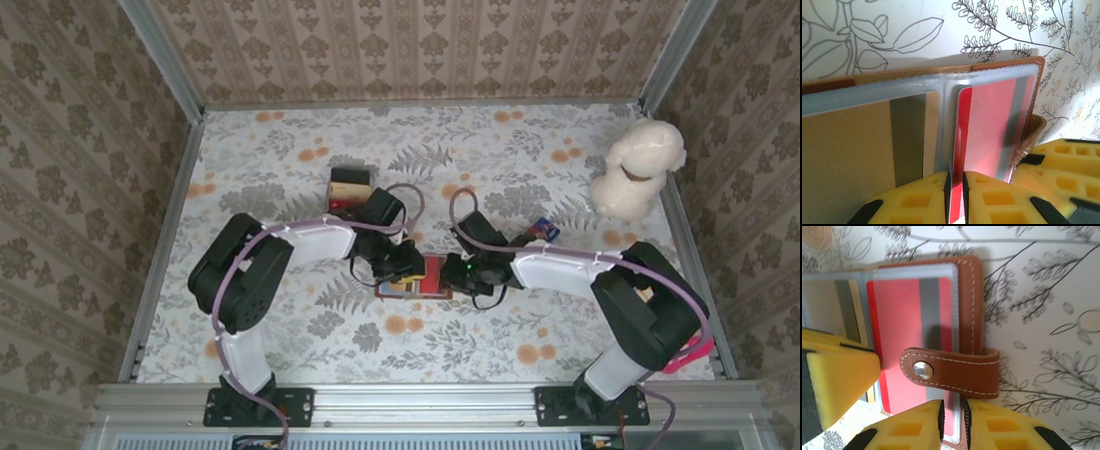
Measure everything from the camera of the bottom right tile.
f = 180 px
3D dist pixel column 1014, row 325 to the red card seen at column 897, row 324 (millimeters) = 60
the red card seen at column 897, row 324 camera depth (millimeters) = 98
range to pixel column 883, row 247 (millimeters) = 102
pixel column 1054, row 380 distance to camera (millimeters) = 79
measured depth of pixel column 913, row 319 (millimeters) = 93
